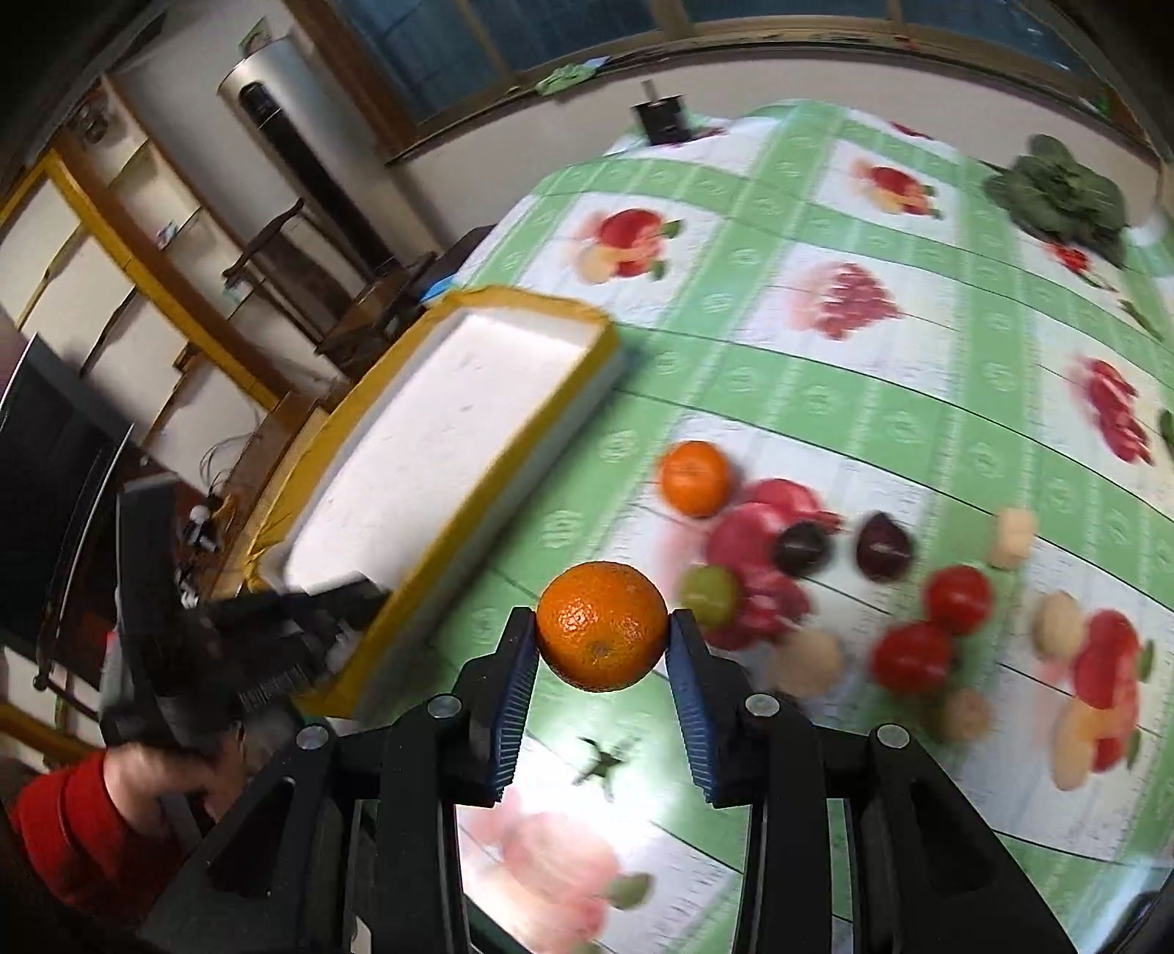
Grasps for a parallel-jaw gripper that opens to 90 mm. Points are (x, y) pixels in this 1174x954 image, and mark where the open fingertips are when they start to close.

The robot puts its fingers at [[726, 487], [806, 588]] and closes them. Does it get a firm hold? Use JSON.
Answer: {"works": false, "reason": "misses"}

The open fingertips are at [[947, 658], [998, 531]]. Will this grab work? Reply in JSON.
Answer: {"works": false, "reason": "misses"}

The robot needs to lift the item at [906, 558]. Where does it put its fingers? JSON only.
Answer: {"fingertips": [[841, 621], [905, 498]]}

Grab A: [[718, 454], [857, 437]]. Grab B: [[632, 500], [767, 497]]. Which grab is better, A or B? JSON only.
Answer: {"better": "B", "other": "finger_hits_object"}

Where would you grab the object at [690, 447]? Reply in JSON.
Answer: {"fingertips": [[643, 510], [752, 472]]}

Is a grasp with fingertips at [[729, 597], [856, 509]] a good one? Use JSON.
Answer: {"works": false, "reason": "blocked"}

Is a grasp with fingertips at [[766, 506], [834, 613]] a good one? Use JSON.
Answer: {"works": true}

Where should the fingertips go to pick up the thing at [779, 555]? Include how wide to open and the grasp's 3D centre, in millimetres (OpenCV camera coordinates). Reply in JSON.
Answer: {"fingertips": [[789, 517], [811, 600]], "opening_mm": 41, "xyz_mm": [89, 23, 185]}

